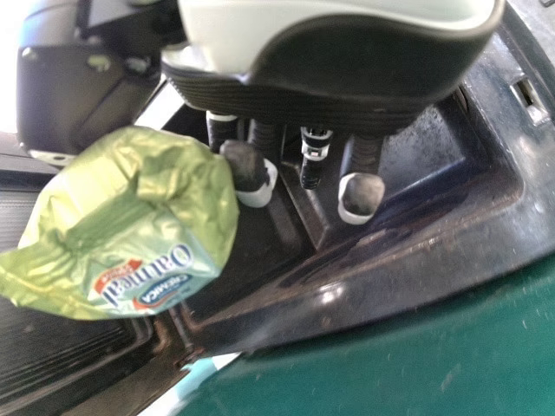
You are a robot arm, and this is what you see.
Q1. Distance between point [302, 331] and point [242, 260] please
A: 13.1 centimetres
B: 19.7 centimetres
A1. B

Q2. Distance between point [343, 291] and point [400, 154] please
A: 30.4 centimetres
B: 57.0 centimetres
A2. A

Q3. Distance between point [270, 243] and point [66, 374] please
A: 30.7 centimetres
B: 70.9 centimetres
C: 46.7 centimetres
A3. A

